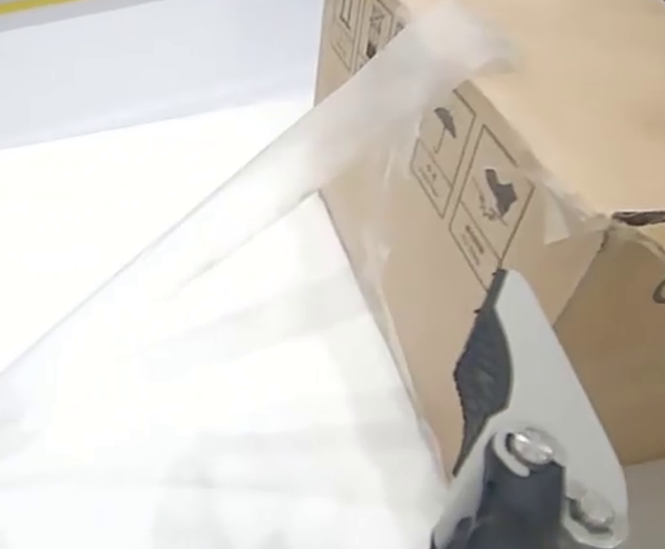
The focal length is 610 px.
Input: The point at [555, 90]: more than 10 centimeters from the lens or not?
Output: yes
